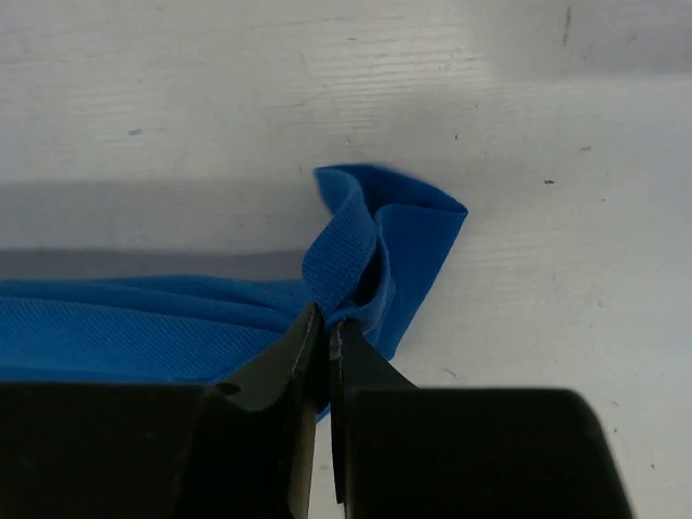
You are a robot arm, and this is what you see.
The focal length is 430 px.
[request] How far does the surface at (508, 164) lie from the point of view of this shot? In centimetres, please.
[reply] 21.5 cm
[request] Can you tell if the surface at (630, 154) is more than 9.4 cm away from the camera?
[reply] yes
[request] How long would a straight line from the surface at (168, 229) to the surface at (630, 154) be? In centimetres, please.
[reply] 25.6 cm
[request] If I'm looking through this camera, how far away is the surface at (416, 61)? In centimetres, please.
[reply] 20.6 cm
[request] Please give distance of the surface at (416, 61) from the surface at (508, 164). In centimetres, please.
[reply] 6.9 cm
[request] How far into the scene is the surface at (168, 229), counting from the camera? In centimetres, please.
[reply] 25.8 cm
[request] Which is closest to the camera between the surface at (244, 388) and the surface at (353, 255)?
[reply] the surface at (244, 388)
